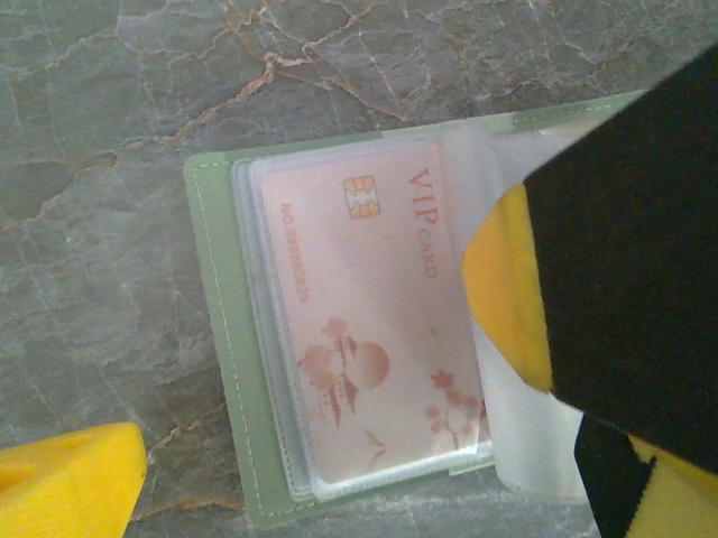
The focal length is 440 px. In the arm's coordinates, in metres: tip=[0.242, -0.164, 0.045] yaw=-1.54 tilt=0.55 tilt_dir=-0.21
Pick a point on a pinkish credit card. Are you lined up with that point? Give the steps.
Pinkish credit card: pixel (359, 325)
Going straight down, the gripper lands at: (346, 405)
Gap right in the picture ≈ 0.004 m
Gap up in the picture ≈ 0.022 m
Picture right, in the arm's axes = (cos(yaw), sin(yaw)) = (cos(-1.54), sin(-1.54)) = (0.031, -1.000)
Picture up, in the arm's axes = (-sin(yaw), cos(yaw)) = (1.000, 0.031)
Move = gap right × picture right + gap up × picture up = 0.004 × (0.031, -1.000) + 0.022 × (1.000, 0.031) = (0.022, -0.003) m
New position = tip + move = (0.242, -0.164) + (0.022, -0.003) = (0.264, -0.167) m
Distance to move = √(0.022² + (-0.003)²) = 0.022 m
Lined up (within 0.02 m)? 0.022 ≥ 0.02, so no
